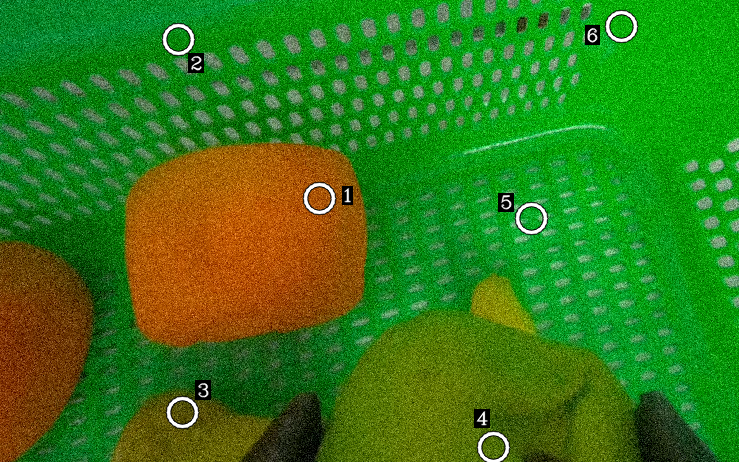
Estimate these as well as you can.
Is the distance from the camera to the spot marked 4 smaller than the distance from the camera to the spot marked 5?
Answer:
Yes.
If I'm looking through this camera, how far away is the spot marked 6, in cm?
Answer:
The spot marked 6 lies at roughly 14.0 centimeters from the camera.
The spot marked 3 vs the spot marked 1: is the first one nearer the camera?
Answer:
No.
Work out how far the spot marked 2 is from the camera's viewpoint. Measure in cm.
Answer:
In camera coordinates, the spot marked 2 has a depth of 13.4 centimeters.
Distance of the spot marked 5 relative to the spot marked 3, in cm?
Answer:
The segment joining the spot marked 3 and the spot marked 5 has a length of 13.7 centimeters.
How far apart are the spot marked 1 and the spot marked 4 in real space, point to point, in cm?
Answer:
Taking depth into account, the spot marked 1 and the spot marked 4 are 8.9 centimeters apart.
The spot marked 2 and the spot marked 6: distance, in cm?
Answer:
The 3D distance between the spot marked 2 and the spot marked 6 comes to 13.2 centimeters.
